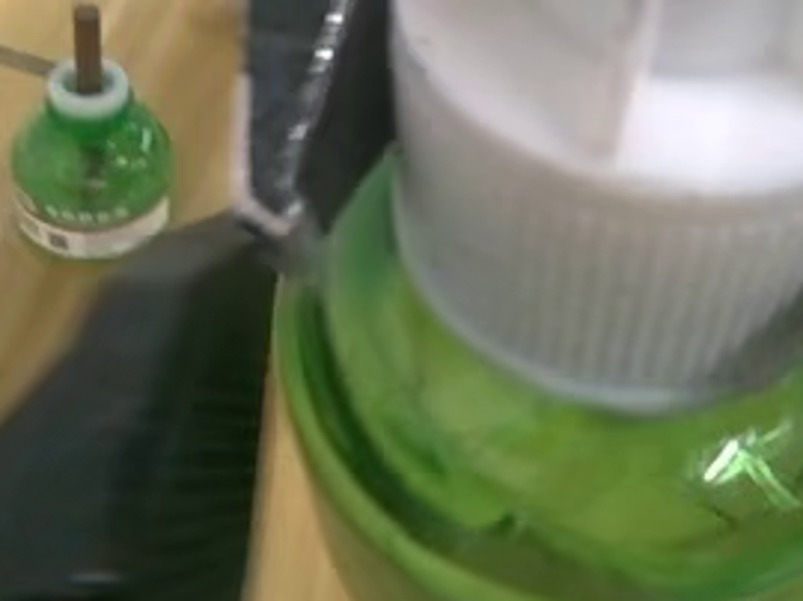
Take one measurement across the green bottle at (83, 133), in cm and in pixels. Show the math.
Physical size ≈ 4.2 cm
Edges: (19, 133), (168, 133)
Size in pixels = 168 − 19 = 149 px
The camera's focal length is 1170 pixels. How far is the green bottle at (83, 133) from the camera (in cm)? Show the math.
Depth = focal length × physical size ÷ size in pixels = 1170 × 4.2 ÷ 149 = 33.0 cm
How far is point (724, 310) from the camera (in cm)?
6.2
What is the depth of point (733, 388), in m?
0.07
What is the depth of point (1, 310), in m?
0.34
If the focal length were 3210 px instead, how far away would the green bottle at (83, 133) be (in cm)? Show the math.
Depth = focal length × physical size ÷ size in pixels = 3210 × 4.2 ÷ 149 = 90.5 cm
